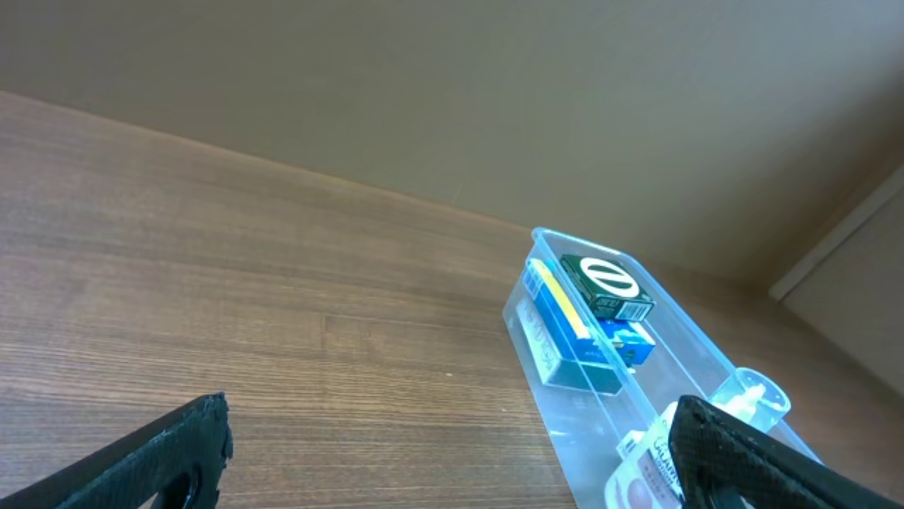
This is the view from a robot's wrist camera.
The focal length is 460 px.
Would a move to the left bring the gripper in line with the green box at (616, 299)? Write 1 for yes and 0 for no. 0
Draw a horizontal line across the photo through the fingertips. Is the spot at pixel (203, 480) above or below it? below
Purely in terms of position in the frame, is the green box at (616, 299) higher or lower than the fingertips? higher
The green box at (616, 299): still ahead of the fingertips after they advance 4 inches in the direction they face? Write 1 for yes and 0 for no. 1
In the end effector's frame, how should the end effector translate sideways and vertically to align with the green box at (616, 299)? 5.3 inches right; 5.0 inches down
